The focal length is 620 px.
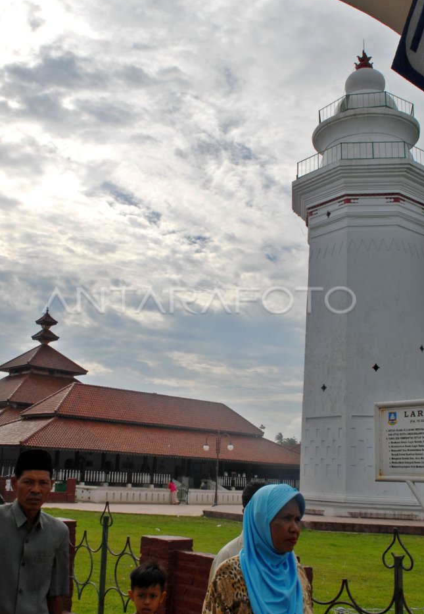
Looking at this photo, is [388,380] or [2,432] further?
[2,432]

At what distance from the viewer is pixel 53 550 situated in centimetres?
328

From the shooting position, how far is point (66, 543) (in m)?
3.37

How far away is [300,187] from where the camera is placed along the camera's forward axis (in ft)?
73.6

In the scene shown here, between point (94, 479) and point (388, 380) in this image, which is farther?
point (94, 479)

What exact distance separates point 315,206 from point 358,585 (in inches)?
611

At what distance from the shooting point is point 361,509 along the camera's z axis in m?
18.9

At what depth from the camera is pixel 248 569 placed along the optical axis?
7.84 ft

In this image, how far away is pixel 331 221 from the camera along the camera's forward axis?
71.3ft

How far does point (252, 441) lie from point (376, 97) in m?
20.7

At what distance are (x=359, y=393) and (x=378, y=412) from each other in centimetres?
1412

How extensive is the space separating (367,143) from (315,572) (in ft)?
53.0

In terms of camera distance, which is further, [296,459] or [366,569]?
[296,459]

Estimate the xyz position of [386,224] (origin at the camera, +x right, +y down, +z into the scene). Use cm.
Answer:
(585, -278, 2098)

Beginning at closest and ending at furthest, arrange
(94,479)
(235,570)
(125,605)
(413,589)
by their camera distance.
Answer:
(235,570) < (125,605) < (413,589) < (94,479)

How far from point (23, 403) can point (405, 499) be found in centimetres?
2177

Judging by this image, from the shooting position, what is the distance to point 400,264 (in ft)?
68.5

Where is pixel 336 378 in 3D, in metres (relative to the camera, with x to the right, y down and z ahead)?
(4.06, 2.31, 20.40)

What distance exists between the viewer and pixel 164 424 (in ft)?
110

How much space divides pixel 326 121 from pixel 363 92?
1.83 meters

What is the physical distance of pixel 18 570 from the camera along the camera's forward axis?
3140mm

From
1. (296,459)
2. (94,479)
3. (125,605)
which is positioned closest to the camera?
(125,605)

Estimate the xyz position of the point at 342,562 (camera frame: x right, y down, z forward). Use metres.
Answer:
(2.28, 4.47, 10.99)
